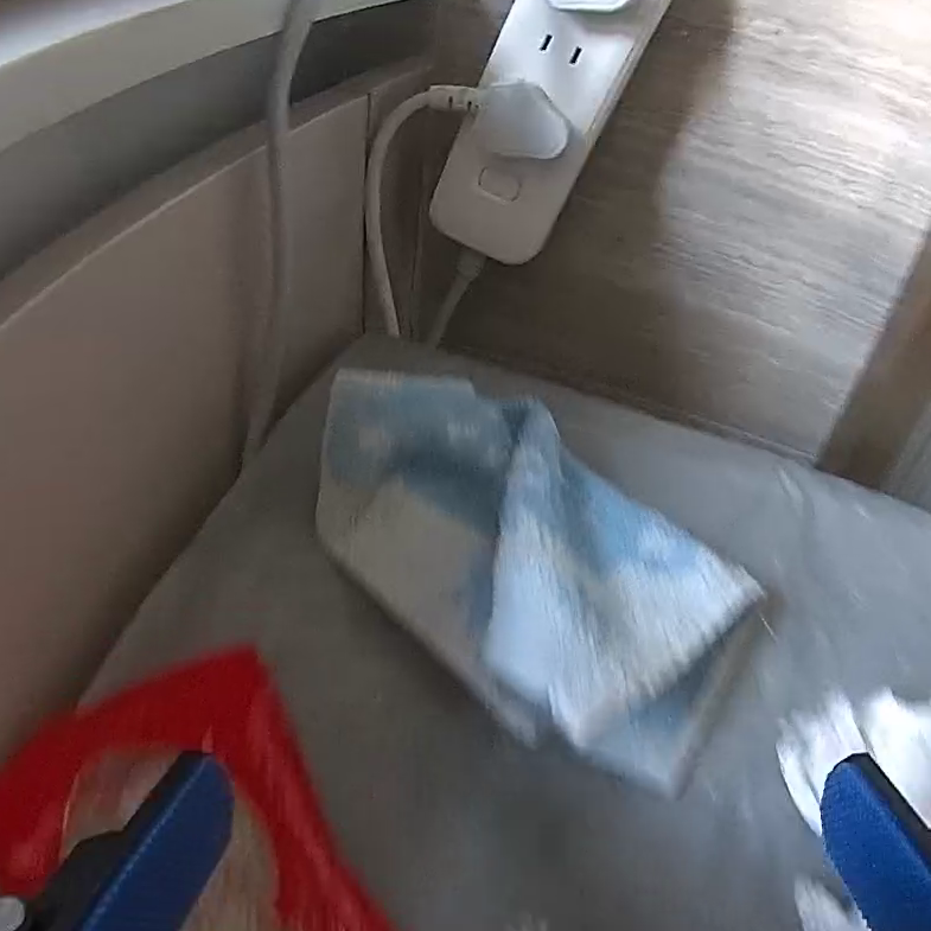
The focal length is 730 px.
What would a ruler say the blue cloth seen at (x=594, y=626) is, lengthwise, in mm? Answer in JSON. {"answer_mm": 144}
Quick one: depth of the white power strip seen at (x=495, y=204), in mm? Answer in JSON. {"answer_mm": 285}
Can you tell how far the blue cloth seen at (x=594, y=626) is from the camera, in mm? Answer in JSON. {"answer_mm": 176}
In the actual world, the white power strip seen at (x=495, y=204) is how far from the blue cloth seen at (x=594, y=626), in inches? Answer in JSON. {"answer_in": 8}
